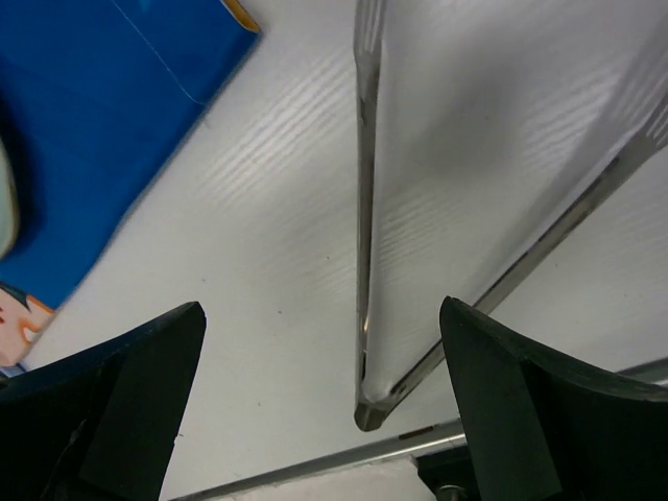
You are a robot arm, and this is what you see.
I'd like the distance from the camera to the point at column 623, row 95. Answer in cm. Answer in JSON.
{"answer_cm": 16.2}
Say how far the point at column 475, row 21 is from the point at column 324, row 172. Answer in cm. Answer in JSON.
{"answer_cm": 9.5}
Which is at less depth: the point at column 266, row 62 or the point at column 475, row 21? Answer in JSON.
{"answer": "point at column 475, row 21"}
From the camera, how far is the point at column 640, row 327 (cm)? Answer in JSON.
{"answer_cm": 20.6}
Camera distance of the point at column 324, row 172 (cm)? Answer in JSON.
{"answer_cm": 21.4}
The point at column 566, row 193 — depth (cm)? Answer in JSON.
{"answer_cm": 18.6}
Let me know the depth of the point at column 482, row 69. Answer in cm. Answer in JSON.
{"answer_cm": 17.2}
